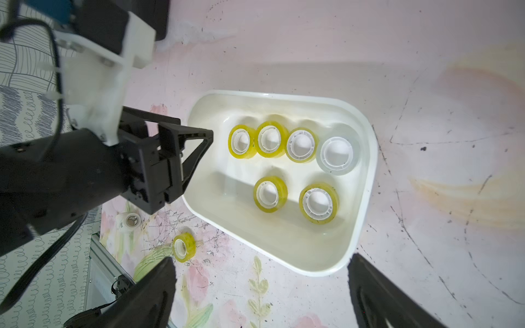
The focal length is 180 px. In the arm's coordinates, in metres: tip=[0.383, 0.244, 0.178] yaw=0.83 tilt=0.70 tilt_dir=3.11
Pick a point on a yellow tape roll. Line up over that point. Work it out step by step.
Yellow tape roll: at (270, 190)
Going straight down, the gripper lands at: (321, 209)
Offset right in the image ≈ -0.074 m
Offset up in the image ≈ 0.018 m
Image right, in the arm's axes = (cos(yaw), sin(yaw)) = (cos(0.83), sin(0.83)) = (0.675, 0.738)
Image up, in the arm's axes = (-sin(yaw), cos(yaw)) = (-0.738, 0.675)
Move = offset right × image right + offset up × image up = -0.074 × (0.675, 0.738) + 0.018 × (-0.738, 0.675) = (-0.063, -0.042) m
New position = tip + move = (0.383, 0.244) + (-0.063, -0.042) = (0.320, 0.202) m
Distance to move = √((-0.063)² + (-0.042)²) = 0.076 m
Lined up already (within 0.02 m)? 0.076 ≥ 0.02, so no
